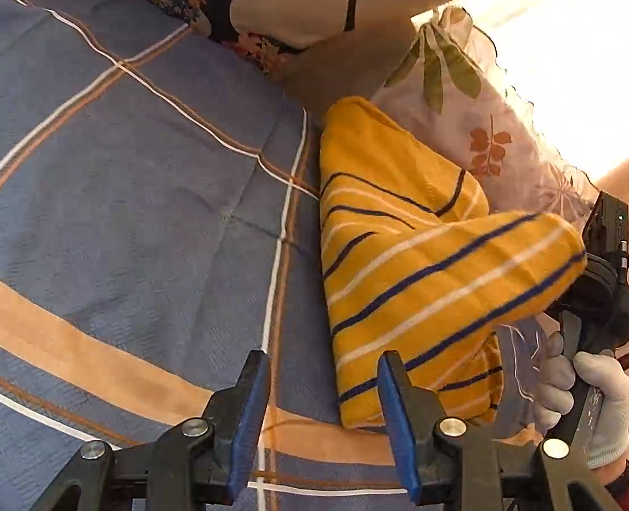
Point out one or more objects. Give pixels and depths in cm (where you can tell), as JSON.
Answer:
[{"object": "sweater", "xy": [408, 278]}, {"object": "bedspread", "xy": [70, 203], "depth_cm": 15.2}]

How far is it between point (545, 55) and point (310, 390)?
515mm

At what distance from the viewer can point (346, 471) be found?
18.2 centimetres

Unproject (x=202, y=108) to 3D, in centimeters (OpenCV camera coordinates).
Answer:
(-9.4, -12.4, 26.6)

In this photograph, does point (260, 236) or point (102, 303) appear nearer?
point (102, 303)

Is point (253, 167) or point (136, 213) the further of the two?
point (253, 167)

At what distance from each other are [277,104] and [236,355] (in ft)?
0.907

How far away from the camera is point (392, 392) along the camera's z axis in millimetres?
92

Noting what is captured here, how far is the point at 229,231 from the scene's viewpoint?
8.72 inches

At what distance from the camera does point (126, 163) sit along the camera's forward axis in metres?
0.190

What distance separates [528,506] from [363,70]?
469mm

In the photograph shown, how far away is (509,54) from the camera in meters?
0.364

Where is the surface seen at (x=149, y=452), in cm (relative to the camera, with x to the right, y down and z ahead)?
(-4.0, 4.7, 6.8)

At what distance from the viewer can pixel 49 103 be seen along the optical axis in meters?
0.162

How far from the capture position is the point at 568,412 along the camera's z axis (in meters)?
0.190

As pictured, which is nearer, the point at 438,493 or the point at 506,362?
the point at 438,493

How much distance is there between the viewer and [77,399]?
4.40 inches

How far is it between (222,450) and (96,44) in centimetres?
30.0
